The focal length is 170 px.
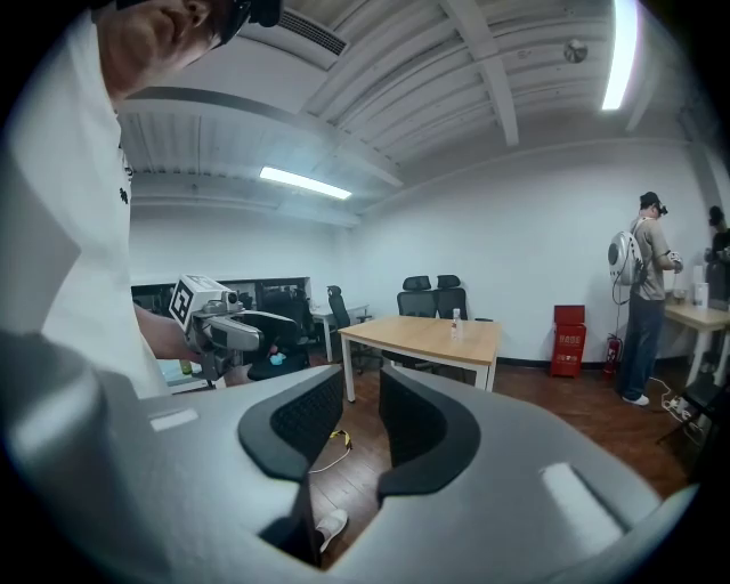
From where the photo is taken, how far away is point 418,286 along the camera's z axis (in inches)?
63.49

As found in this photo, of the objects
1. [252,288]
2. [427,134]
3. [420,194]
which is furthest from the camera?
[252,288]

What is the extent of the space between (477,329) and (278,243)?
2.670 metres

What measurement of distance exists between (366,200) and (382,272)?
1.131 meters

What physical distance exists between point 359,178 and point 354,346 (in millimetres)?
2282

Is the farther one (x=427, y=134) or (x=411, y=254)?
(x=411, y=254)

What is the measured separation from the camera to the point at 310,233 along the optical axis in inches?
108.32

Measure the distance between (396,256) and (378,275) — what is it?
0.414m

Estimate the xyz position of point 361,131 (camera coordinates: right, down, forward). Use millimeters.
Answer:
(-44, -1548, 1330)

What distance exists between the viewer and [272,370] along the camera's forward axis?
3.532 feet

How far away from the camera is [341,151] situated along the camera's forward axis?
1.352 meters

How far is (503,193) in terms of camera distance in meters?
1.293

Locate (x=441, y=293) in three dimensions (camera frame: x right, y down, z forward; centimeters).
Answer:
(77.4, 3.3, 166.2)

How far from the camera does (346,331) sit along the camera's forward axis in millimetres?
1189

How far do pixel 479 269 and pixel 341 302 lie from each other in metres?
1.572

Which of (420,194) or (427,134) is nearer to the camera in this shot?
(427,134)

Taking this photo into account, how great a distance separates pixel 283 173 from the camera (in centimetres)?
119.6

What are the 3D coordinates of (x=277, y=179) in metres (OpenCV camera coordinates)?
(-0.760, -0.961, 1.250)

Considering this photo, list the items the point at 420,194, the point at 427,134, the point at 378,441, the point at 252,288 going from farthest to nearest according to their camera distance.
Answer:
the point at 252,288, the point at 420,194, the point at 427,134, the point at 378,441

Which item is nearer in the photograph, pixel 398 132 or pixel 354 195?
pixel 398 132

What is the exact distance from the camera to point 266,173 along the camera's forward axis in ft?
3.727

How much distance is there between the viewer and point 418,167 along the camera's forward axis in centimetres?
182.2

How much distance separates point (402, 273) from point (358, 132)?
1.695m
